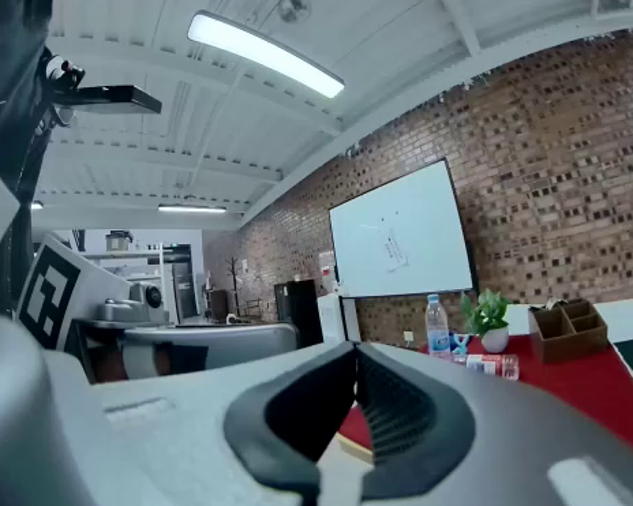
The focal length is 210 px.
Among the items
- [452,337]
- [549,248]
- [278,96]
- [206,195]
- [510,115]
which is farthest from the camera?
[206,195]

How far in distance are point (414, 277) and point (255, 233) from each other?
3.676m

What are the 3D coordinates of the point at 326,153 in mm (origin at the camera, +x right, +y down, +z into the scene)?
(104, -1311, 2537)

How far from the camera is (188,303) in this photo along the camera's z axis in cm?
554.3

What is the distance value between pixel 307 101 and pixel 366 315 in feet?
8.123

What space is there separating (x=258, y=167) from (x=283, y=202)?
0.728 m

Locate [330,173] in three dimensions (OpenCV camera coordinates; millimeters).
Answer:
(161, -1000, 2484)

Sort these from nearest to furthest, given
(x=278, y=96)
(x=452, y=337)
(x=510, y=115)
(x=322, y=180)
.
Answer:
1. (x=452, y=337)
2. (x=510, y=115)
3. (x=278, y=96)
4. (x=322, y=180)

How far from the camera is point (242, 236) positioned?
16.775ft

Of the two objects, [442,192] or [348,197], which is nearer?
[442,192]

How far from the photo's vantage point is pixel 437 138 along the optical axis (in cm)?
141.2

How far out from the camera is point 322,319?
7.429ft

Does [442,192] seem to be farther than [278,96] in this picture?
No

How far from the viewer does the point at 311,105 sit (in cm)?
205.2

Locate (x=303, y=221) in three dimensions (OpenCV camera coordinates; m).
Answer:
(-0.193, -0.453, 2.982)

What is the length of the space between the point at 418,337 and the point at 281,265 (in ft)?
8.095

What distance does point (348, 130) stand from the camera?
7.280 feet

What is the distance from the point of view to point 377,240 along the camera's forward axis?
1.614 metres

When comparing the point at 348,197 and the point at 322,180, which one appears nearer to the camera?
the point at 348,197

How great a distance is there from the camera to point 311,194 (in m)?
2.814

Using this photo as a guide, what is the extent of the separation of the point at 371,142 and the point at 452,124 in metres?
0.873

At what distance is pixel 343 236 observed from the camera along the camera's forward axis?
1915mm

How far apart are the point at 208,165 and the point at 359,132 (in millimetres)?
2263
